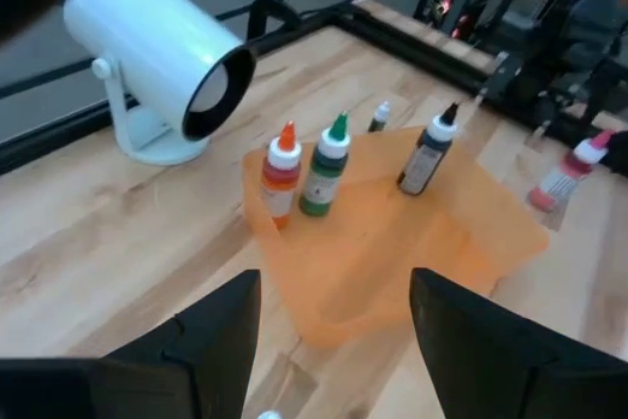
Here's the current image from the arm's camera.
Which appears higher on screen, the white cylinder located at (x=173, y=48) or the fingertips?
the white cylinder located at (x=173, y=48)
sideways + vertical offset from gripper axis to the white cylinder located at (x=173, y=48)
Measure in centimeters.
left by 12.1 / up by 8.0
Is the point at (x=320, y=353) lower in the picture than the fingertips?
yes
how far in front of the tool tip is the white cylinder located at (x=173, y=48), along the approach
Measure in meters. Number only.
0.261
